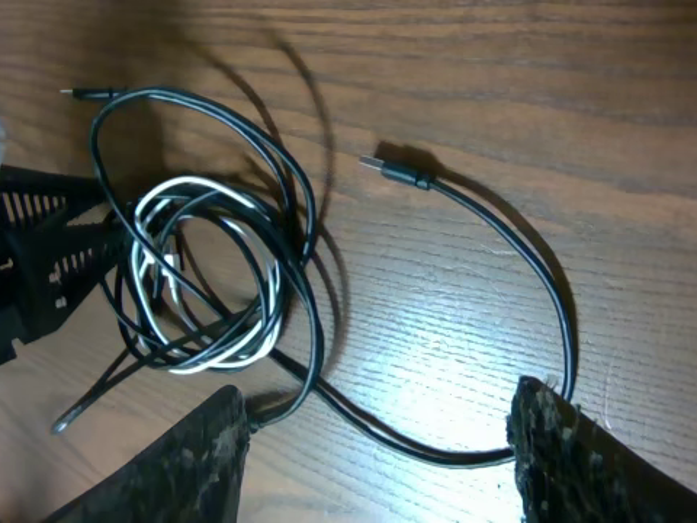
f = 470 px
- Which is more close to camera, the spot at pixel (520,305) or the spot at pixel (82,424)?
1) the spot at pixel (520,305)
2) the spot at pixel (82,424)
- 1)
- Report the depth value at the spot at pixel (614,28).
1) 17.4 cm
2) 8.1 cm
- 1)
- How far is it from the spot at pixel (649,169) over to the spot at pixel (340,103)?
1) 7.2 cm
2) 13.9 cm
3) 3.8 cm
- 2)
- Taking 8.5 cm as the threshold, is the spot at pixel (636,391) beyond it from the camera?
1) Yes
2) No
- 1)
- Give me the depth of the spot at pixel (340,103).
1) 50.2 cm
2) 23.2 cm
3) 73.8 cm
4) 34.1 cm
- 2)
